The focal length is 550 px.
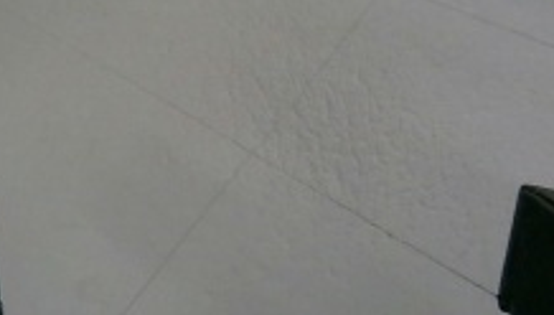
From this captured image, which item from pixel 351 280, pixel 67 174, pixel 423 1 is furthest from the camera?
pixel 423 1

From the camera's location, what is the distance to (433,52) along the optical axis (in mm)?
216

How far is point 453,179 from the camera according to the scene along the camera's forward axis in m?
0.191

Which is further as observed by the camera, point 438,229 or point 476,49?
point 476,49

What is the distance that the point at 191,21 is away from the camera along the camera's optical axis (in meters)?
0.233

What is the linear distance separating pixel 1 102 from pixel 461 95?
0.181 meters

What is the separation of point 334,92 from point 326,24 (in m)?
0.033

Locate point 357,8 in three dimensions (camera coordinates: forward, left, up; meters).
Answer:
(0.228, -0.031, 0.059)

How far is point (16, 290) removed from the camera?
0.182 metres

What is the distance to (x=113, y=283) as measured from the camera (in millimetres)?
181

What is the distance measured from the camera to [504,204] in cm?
18.6

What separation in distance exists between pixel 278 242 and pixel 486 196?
0.068 m

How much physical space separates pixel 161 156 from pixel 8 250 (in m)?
0.066

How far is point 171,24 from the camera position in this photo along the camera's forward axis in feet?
0.764

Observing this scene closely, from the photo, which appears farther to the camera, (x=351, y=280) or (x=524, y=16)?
(x=524, y=16)

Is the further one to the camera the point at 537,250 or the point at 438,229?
the point at 438,229

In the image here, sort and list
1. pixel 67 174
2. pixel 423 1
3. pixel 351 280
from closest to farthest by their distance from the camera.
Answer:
pixel 351 280 < pixel 67 174 < pixel 423 1

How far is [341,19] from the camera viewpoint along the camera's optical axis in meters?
0.227

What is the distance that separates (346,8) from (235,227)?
10.2 cm

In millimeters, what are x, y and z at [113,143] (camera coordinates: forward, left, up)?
(207, 63, 5)

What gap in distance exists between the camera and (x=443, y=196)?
0.619 ft

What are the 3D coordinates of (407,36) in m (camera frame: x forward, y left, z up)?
(0.220, -0.048, 0.046)

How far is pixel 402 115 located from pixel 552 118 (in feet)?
0.156
